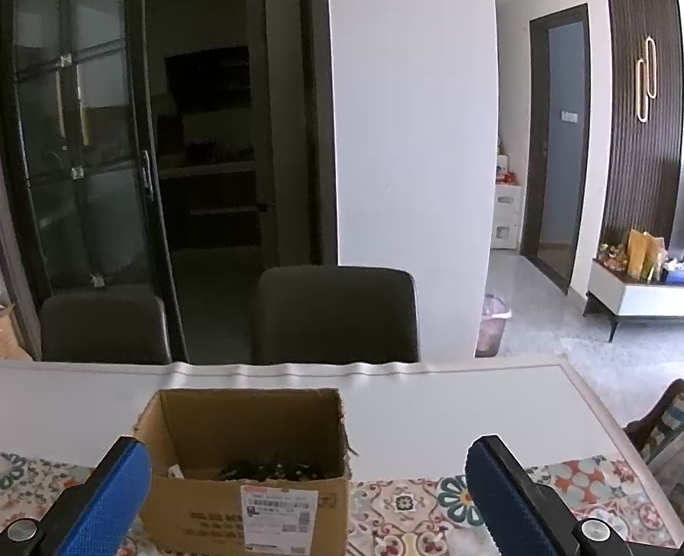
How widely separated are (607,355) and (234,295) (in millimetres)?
2415

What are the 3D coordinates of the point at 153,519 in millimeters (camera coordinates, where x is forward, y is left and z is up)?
(388, 208, -267)

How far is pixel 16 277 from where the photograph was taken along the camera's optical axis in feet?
5.331

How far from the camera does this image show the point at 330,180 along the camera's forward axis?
152.3 cm

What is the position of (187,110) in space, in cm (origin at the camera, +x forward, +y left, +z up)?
(311.8, 121.4, 138.1)

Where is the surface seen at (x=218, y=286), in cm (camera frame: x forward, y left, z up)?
(297.4, 88.0, -5.2)

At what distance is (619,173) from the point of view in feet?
7.448

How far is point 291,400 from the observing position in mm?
502

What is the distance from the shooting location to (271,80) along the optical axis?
159.4 cm

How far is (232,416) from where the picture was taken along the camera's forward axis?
508 millimetres

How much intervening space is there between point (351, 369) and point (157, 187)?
4.072 ft

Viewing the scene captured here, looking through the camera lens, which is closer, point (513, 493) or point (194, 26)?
point (513, 493)

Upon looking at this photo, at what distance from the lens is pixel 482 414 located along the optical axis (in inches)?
26.49

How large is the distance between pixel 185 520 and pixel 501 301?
2.073 m

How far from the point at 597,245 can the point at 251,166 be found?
265.1cm

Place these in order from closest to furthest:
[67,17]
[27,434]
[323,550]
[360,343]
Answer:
[323,550] < [27,434] < [360,343] < [67,17]

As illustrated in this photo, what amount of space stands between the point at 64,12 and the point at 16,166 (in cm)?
74.0

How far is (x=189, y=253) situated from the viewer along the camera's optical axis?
11.944 feet

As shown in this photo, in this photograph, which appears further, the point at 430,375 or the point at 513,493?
the point at 430,375

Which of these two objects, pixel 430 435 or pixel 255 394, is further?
pixel 430 435

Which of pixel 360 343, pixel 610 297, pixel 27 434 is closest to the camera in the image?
pixel 27 434

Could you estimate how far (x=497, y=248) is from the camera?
3794 millimetres

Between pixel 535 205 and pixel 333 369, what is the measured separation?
340.9cm
